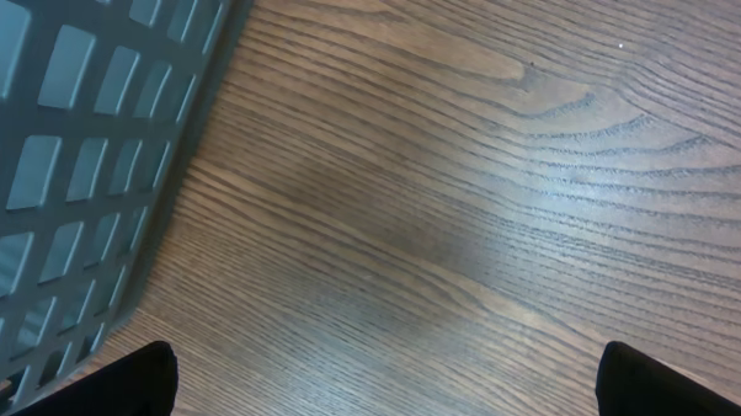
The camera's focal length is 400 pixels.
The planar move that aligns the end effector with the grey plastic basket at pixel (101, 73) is 10.0cm to the left and 5.8cm up.
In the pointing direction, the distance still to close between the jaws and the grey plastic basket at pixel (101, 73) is 8.0cm.
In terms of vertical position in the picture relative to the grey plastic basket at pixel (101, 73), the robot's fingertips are further down.
